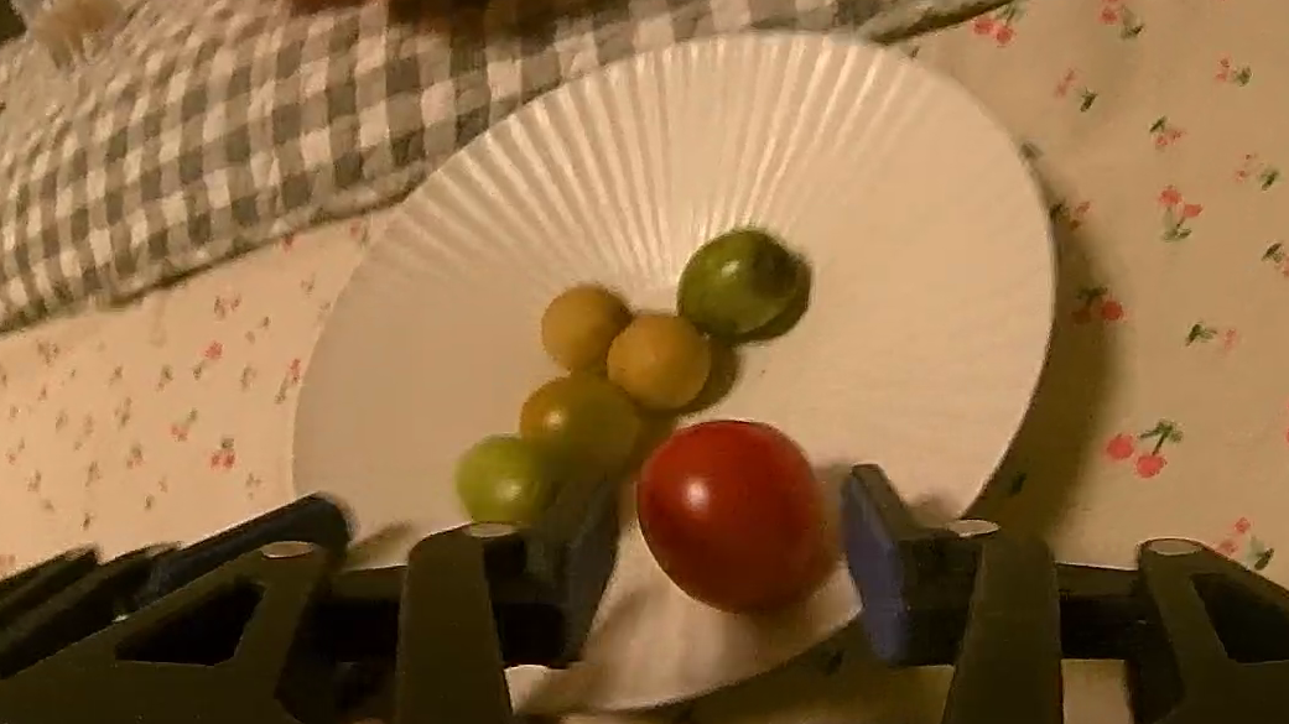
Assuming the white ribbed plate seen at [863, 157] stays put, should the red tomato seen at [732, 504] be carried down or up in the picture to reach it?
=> up
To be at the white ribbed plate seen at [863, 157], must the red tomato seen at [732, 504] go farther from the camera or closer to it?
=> farther
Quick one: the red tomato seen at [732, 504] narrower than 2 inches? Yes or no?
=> yes
